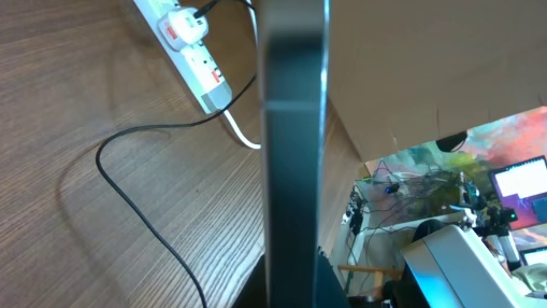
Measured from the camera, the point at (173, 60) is 51.4 cm away.
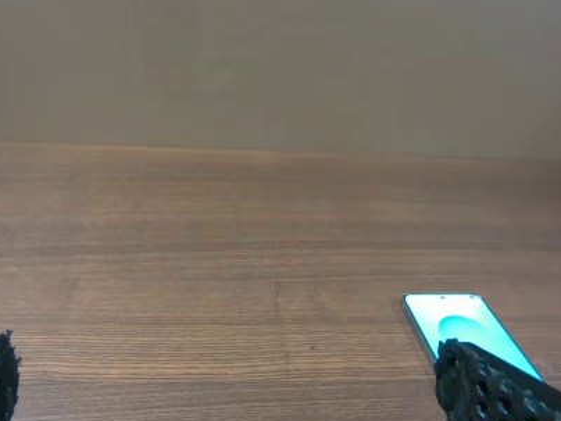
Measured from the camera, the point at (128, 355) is 30.5 cm away.
